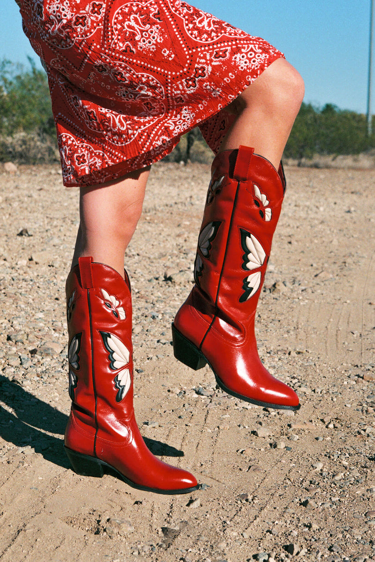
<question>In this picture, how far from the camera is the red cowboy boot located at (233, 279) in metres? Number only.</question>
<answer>1.65</answer>
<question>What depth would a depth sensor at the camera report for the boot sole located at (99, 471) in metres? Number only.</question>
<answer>1.72</answer>
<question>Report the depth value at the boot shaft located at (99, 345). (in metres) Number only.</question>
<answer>1.64</answer>
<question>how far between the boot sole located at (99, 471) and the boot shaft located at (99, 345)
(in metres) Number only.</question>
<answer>0.29</answer>
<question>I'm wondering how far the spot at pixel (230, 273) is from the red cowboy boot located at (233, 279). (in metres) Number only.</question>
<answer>0.01</answer>
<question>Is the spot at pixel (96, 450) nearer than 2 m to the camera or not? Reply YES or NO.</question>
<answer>YES</answer>
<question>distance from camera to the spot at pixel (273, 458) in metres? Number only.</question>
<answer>1.87</answer>
